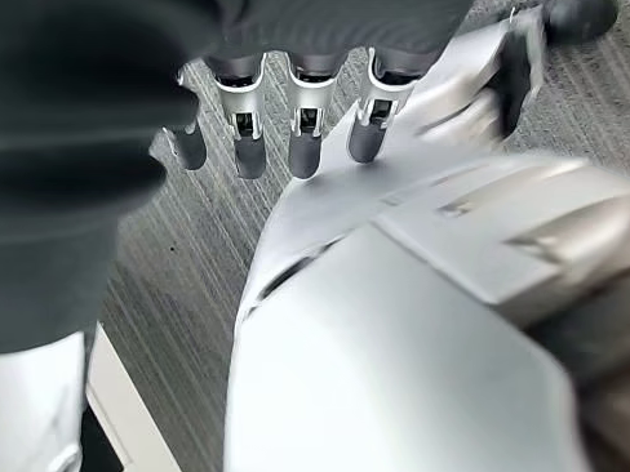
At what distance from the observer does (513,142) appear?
0.570 m

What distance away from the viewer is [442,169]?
0.554ft

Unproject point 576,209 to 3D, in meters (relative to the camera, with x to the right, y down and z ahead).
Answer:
(0.072, -0.007, 0.124)

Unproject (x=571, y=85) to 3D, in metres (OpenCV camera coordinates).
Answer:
(0.311, -0.185, 0.538)

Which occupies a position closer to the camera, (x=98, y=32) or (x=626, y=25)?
(x=98, y=32)

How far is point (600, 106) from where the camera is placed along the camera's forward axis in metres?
0.534

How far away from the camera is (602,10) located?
49.9cm

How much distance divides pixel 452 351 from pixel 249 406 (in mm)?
49

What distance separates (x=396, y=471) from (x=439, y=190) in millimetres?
95

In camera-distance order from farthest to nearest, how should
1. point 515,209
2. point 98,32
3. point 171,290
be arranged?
point 171,290, point 515,209, point 98,32

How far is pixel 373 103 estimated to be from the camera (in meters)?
0.170

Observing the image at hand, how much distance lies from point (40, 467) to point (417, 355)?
7.5cm

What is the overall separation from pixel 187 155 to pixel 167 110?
140mm

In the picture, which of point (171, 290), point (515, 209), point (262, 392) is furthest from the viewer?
point (171, 290)

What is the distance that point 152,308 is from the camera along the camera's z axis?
85.9 centimetres

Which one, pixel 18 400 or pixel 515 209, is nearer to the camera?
pixel 18 400

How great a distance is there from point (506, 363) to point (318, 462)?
0.040 m

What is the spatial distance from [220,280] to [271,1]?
74.3 centimetres

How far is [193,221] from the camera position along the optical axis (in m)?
0.768

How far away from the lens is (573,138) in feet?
1.806

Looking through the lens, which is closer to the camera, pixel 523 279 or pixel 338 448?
pixel 338 448

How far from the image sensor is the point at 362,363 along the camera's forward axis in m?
0.089

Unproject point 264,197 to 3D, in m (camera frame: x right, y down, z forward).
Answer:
(-0.090, -0.066, 0.707)
